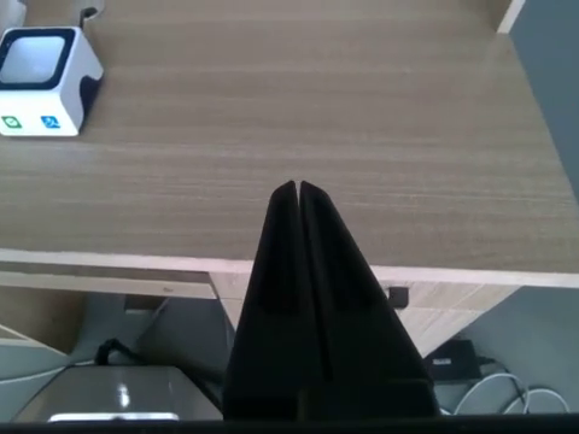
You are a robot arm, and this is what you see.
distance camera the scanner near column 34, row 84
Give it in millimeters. 398
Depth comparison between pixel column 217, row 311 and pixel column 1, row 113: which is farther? pixel column 217, row 311
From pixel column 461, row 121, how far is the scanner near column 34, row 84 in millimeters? 473
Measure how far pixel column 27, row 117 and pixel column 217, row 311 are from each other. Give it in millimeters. 728
